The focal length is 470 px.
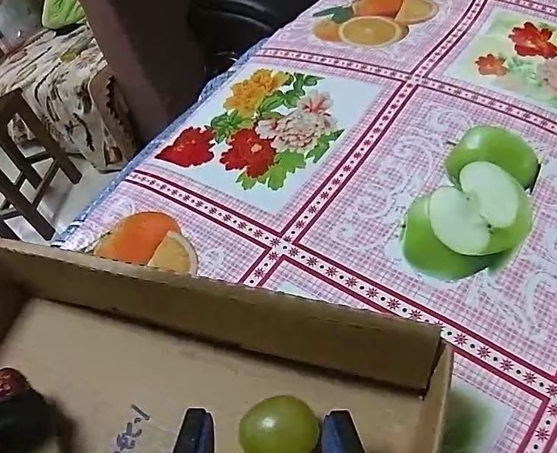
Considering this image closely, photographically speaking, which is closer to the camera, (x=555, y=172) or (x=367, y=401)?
(x=367, y=401)

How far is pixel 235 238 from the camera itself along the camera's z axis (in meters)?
0.204

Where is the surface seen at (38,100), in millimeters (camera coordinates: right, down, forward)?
(-942, -539, 1645)

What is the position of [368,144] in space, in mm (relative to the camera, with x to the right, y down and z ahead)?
(43, -40, 220)

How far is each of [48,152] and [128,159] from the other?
395 mm

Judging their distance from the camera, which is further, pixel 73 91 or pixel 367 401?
pixel 73 91

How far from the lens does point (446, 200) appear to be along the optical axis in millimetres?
187

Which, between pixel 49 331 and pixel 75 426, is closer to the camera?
pixel 75 426

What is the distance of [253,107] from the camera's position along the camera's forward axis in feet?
0.870

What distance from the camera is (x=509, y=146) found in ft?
0.643

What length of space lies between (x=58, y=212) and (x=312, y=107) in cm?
166.8

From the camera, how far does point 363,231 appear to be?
190mm

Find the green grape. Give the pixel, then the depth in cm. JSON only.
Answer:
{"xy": [277, 431], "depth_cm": 12.2}

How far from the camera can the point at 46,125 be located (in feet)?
5.703

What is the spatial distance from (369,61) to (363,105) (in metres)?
0.041

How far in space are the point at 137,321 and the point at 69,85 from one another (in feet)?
5.049

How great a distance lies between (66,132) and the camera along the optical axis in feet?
5.529

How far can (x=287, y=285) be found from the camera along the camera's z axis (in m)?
0.182
